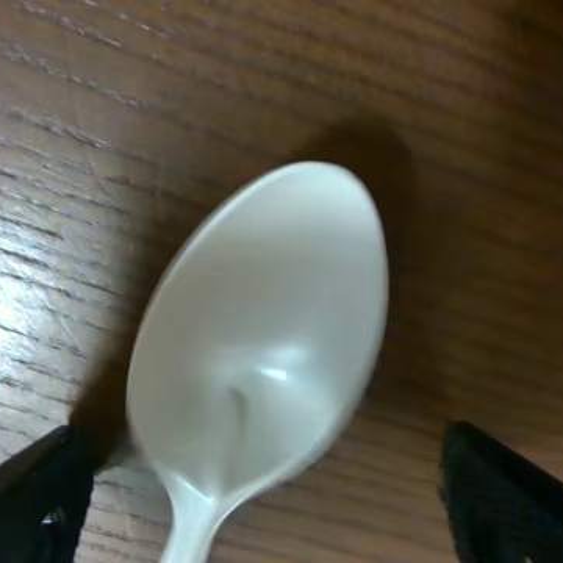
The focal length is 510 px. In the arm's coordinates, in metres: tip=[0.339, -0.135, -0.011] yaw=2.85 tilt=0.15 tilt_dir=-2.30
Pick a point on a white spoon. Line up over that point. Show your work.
White spoon: pixel (258, 337)
Spot straight below the gripper: (255, 465)
Offset right in the picture ≈ 0.000 m
Offset up in the picture ≈ 0.026 m
Picture right, in the arm's axes = (cos(yaw), sin(yaw)) = (cos(2.85), sin(2.85)) = (-0.958, 0.287)
Picture up, in the arm's axes = (-sin(yaw), cos(yaw)) = (-0.287, -0.958)
Move = offset right × picture right + offset up × picture up = 0.000 × (-0.958, 0.287) + 0.026 × (-0.287, -0.958) = (-0.007, -0.025) m
Goal = tip + move = (0.339, -0.135) + (-0.007, -0.025) = (0.332, -0.160) m
Distance to move = √((-0.007)² + (-0.025)²) = 0.026 m
Lined up before the move (within 0.02 m)? 0.026 ≥ 0.02, so no
